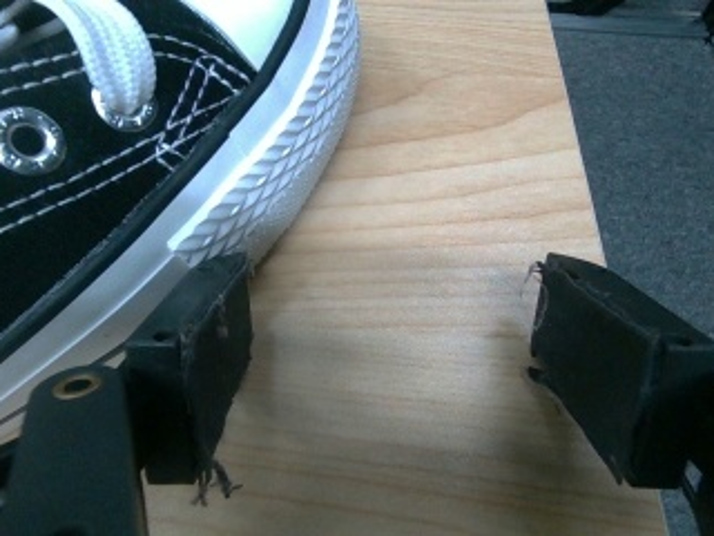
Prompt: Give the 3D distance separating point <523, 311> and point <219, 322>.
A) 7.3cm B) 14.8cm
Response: A) 7.3cm

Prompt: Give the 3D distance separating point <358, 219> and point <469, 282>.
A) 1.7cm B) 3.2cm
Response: B) 3.2cm

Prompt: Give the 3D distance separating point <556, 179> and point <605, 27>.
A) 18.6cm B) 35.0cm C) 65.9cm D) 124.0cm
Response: D) 124.0cm

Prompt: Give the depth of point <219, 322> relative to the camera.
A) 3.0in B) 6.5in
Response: A) 3.0in

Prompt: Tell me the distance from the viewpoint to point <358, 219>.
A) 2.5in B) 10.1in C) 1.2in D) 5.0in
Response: D) 5.0in

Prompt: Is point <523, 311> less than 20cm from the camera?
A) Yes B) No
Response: A) Yes

